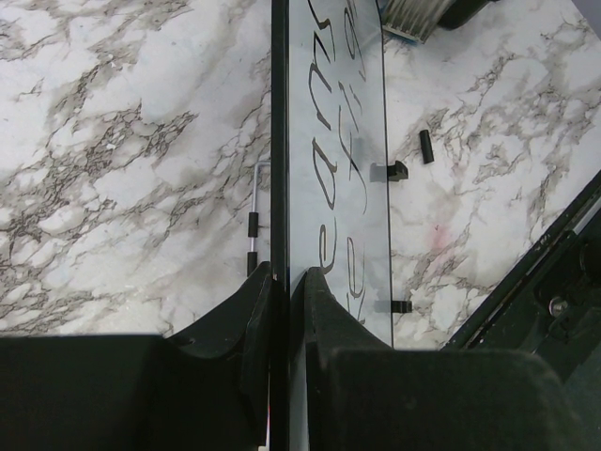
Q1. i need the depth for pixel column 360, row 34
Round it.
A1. About 29cm from the camera.

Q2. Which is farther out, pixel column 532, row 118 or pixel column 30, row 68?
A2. Pixel column 532, row 118 lies farther out.

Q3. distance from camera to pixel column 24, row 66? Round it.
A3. Maybe 35cm.

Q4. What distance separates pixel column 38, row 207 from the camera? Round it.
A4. That's 34cm.

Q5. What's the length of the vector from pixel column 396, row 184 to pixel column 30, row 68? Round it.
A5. Close to 40cm.

